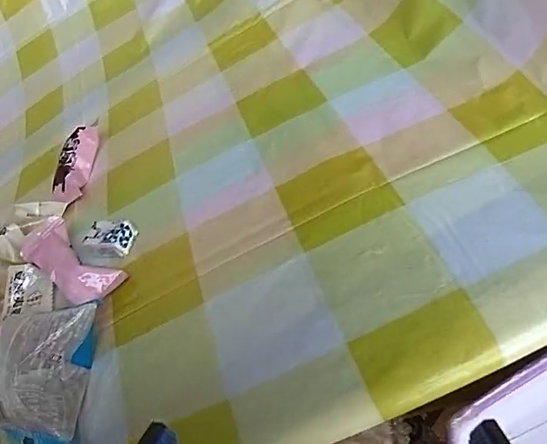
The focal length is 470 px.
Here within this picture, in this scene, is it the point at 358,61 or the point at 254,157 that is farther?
the point at 358,61

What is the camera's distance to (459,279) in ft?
0.640

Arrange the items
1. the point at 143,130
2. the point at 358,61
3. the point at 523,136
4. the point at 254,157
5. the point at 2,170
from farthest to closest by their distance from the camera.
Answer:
the point at 2,170, the point at 143,130, the point at 358,61, the point at 254,157, the point at 523,136

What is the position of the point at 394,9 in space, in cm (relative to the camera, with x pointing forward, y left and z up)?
(33.0, -8.6, 16.6)

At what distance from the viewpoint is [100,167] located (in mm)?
373

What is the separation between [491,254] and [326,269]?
7.8 centimetres

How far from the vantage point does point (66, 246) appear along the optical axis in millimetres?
280

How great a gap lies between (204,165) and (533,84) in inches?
8.50

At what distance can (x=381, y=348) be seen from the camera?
18.7 centimetres

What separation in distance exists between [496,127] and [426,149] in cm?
4.4

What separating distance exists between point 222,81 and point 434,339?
281 millimetres

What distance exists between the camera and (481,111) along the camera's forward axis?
25.8 centimetres

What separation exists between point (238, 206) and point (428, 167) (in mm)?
109

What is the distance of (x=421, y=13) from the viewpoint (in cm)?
31.1

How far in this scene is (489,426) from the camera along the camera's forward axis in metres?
0.093

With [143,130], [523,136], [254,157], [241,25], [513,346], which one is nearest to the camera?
[513,346]

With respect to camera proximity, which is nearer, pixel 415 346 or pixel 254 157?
pixel 415 346

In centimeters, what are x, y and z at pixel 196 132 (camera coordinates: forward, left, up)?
(34.7, 5.7, 6.8)

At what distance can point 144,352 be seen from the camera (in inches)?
9.15

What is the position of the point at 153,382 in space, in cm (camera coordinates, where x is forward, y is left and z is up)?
(21.8, 6.0, -7.6)

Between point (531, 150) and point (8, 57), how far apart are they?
0.618 m

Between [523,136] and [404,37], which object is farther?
[404,37]

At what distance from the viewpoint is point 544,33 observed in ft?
0.780
